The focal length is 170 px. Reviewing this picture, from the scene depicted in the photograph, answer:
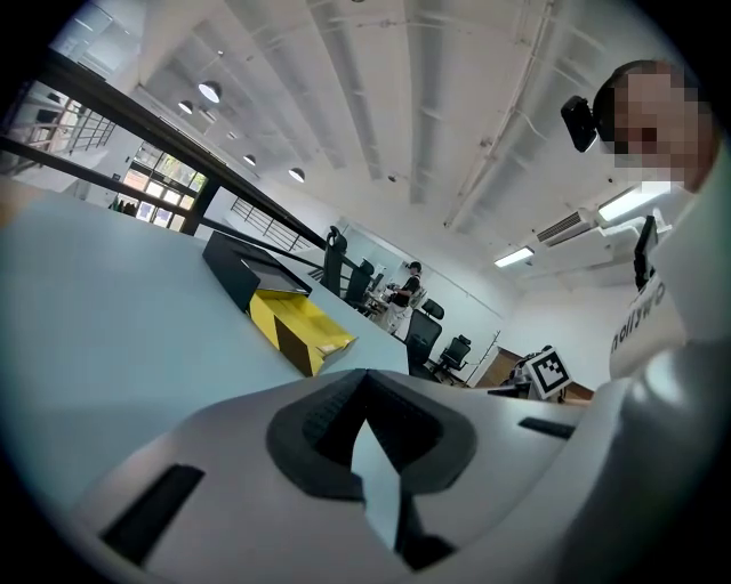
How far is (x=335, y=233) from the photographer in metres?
1.230

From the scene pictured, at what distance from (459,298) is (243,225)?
25.981ft

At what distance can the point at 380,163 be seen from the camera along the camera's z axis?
4.030m

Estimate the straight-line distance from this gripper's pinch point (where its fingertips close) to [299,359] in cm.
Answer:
21.1

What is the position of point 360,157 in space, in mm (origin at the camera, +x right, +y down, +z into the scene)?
(-141, -3680, 4129)

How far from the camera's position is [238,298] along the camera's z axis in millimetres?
310

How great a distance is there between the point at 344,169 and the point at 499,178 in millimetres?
4621

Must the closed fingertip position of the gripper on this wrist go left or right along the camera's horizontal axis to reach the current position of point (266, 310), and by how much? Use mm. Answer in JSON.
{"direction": "left", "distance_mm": 190}

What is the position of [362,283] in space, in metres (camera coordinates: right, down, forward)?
(-0.038, -0.079, 2.340)

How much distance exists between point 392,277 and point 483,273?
2.674m

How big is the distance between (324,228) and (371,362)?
5.204m

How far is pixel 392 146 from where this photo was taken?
323.1cm

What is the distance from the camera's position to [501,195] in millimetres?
2474

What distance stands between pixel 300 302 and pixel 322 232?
16.571 ft

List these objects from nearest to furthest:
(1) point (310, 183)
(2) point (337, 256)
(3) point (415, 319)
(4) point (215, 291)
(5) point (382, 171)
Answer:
(4) point (215, 291) < (2) point (337, 256) < (3) point (415, 319) < (5) point (382, 171) < (1) point (310, 183)

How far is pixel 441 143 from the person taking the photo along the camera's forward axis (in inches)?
94.20

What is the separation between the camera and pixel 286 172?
5.215 meters

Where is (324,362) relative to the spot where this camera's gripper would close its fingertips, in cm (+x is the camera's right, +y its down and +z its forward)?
(-7.7, 7.1, 16.5)

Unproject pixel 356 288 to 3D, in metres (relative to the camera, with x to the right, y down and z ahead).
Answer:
(-0.112, -0.015, 2.256)

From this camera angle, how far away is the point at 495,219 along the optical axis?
3111 mm

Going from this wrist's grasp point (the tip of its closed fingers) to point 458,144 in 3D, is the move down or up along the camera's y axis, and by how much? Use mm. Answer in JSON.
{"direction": "up", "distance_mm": 2523}

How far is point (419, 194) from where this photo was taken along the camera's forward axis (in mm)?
4236

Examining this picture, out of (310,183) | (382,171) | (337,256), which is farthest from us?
(310,183)

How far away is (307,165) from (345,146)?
6.599 feet

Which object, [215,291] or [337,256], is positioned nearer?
[215,291]

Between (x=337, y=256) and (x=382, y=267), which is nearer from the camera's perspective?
(x=337, y=256)

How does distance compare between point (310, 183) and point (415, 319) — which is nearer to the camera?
point (415, 319)
